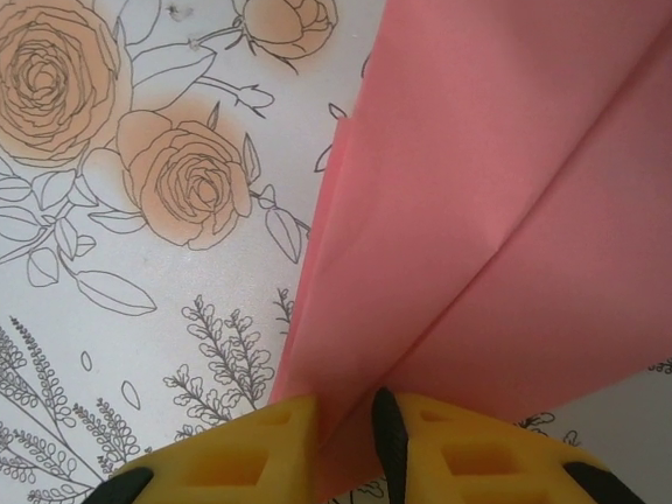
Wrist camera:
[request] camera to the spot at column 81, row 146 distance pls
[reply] Roughly 10.1 centimetres.
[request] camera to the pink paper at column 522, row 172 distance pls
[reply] Roughly 7.9 centimetres.
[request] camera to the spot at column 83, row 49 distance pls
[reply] Roughly 9.9 centimetres.
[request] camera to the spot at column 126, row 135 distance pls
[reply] Roughly 9.9 centimetres.
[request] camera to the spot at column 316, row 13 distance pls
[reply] Roughly 8.8 centimetres.
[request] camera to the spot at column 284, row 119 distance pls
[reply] Roughly 9.2 centimetres.
